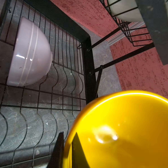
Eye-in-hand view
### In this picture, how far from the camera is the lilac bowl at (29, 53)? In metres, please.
0.121 m.

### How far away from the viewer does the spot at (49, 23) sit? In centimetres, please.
30.2 cm.

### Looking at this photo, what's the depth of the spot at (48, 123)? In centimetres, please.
23.1 cm.

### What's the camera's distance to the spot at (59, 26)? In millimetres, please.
331 mm.

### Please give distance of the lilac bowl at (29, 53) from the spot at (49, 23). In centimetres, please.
24.0 cm.

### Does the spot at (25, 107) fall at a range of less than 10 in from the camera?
Yes.

